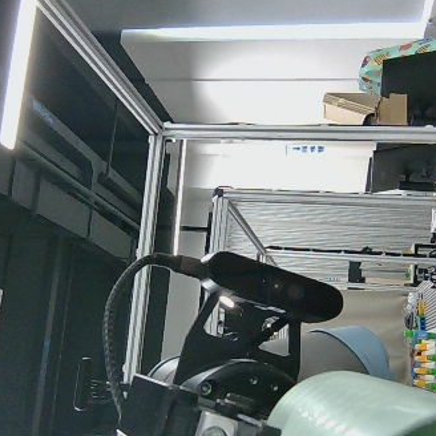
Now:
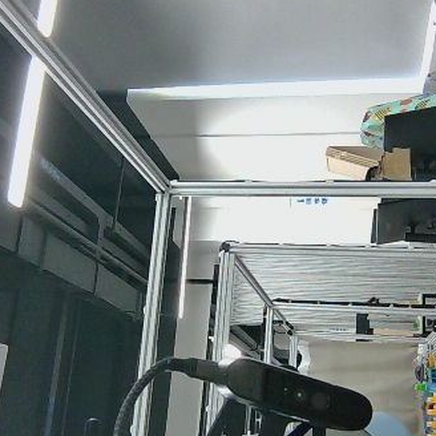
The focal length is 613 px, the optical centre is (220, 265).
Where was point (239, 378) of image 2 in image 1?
moved
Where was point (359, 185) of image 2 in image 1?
[354, 129]
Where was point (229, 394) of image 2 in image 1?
moved
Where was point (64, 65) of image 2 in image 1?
[56, 1]
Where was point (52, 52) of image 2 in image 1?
out of view
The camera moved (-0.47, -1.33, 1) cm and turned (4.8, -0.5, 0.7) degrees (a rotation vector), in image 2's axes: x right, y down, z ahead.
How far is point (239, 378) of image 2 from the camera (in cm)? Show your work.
Same point in image 1: it moved, so can't triangulate
Depth by eye: about 32.0 cm
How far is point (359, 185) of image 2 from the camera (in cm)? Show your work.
Same point in image 1: (354, 129)
Lens distortion: small
Without the rotation = (354, 129) rotated by (-4.8, 0.5, -0.7) degrees = (356, 180)
Disparity in y = 180 - 185 = -5 px, too small to triangulate
Depth by eye: about 157.8 cm
